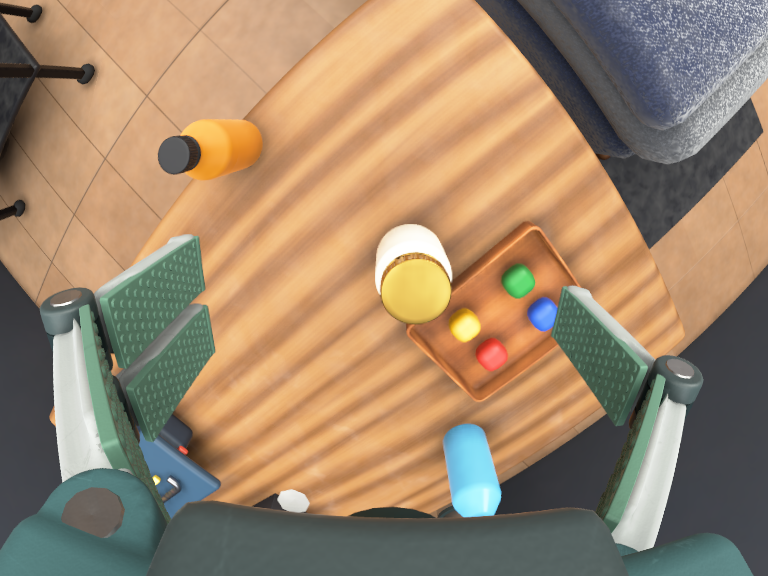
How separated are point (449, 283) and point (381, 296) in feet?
0.187

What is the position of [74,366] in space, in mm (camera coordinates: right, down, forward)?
(-77, 20, 77)

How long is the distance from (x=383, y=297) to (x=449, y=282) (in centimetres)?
5.6

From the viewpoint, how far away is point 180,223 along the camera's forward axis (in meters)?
0.406

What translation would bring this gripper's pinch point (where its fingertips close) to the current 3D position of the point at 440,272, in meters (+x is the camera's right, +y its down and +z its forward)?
(0.046, -0.020, 0.144)

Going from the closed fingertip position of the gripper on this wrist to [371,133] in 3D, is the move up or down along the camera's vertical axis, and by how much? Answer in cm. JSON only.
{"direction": "up", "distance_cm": 16.0}

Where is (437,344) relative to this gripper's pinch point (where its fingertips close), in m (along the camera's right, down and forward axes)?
(0.063, 0.058, 0.284)

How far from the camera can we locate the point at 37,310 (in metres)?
1.337

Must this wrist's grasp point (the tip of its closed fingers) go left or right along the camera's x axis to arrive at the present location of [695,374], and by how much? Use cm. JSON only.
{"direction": "right", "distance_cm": 10.4}

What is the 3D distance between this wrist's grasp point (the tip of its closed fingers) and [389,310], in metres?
0.158

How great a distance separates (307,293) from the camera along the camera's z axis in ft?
1.439

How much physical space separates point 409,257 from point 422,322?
0.188 ft

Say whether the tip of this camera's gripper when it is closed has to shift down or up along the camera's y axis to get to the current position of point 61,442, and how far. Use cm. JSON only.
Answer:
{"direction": "down", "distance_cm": 2.3}

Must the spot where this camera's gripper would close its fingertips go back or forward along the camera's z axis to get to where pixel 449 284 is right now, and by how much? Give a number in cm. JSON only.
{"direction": "forward", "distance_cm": 14.8}

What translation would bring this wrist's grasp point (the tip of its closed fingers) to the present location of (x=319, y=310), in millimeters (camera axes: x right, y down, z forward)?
(-72, 18, 271)

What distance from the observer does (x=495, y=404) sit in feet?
1.636

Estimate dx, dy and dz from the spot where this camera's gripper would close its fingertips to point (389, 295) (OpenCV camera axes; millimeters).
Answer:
(5, -1, 152)

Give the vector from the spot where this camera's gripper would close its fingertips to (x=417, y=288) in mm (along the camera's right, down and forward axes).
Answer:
(28, -7, 150)

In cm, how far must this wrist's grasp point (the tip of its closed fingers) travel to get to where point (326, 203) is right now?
25.0

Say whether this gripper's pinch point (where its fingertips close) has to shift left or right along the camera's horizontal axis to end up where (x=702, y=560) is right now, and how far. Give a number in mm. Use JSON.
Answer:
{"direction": "right", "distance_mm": 43}
